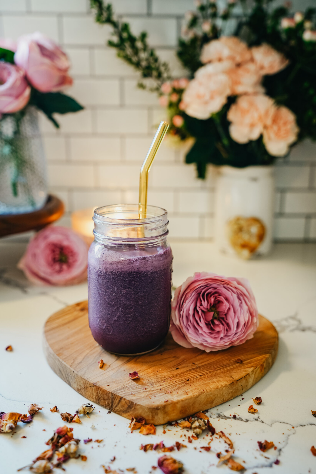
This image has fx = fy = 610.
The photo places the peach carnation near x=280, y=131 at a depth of 32.2 inches.
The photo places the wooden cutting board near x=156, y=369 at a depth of 22.2 inches.
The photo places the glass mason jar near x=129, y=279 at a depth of 21.8 inches.
